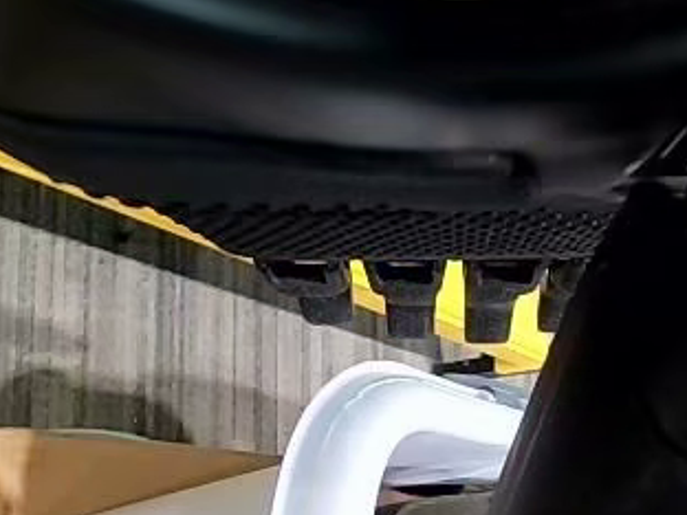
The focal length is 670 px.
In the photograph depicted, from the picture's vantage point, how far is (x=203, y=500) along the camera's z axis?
0.954 ft

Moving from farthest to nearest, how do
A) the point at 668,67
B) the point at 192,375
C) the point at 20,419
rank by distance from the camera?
the point at 192,375, the point at 20,419, the point at 668,67

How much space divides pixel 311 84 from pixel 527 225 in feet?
0.11

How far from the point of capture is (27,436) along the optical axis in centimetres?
46.0

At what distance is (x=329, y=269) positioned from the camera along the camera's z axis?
121 millimetres

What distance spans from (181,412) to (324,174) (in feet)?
2.27

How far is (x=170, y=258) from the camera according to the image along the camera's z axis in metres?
0.76

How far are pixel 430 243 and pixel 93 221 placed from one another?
668 millimetres

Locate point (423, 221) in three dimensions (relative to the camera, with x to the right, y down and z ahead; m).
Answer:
(0.010, -0.004, 0.082)

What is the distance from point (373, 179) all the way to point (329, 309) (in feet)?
0.25

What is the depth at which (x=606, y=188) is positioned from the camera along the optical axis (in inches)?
2.51

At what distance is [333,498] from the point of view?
0.22 m

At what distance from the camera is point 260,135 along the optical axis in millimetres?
62

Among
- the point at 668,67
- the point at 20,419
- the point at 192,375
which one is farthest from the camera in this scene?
the point at 192,375

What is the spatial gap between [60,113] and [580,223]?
53 millimetres

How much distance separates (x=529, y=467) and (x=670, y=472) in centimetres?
1.7

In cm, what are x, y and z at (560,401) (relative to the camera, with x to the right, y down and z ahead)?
(2.3, 1.5, 6.8)

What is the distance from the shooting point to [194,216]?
0.287 ft

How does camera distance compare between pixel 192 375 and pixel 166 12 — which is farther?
pixel 192 375

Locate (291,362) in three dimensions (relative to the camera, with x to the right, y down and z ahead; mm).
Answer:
(-64, 130, 835)

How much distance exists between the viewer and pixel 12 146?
6.8 centimetres

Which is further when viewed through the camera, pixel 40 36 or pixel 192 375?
pixel 192 375
